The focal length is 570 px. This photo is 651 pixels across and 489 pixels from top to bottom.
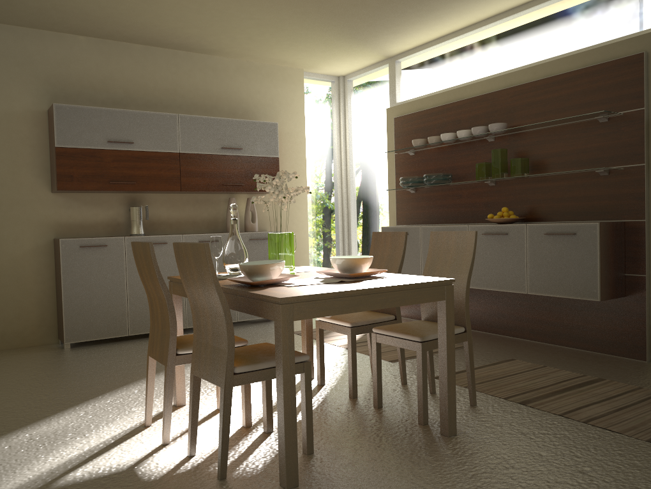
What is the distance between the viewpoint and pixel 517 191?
504 cm

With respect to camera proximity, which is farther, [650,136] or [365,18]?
[365,18]

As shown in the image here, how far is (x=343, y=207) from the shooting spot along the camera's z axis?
24.4 ft

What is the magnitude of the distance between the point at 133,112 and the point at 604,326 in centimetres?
461

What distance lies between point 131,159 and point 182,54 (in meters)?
1.42

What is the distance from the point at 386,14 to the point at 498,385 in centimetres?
345

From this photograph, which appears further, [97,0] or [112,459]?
[97,0]

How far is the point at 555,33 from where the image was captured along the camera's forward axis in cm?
484

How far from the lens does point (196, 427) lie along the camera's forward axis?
2.69 meters

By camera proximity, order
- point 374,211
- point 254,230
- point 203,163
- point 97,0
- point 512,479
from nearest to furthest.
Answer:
point 512,479
point 97,0
point 203,163
point 254,230
point 374,211

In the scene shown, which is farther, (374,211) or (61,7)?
(374,211)

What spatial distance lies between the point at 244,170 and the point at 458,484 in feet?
14.7

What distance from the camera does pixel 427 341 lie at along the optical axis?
9.98 feet

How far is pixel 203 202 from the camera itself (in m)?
6.28

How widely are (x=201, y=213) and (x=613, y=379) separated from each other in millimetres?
4319

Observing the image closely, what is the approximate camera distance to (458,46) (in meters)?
5.75

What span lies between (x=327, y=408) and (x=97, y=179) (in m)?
3.34

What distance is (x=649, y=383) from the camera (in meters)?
3.63

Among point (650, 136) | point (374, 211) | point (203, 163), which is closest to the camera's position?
point (650, 136)

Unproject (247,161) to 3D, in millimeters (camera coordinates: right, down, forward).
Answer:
(-849, -908, 6197)

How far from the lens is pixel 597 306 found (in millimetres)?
4463

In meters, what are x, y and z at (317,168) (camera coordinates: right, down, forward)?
(-0.10, -0.97, 7.25)

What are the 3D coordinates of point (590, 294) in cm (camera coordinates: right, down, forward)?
(194, 37, 414)
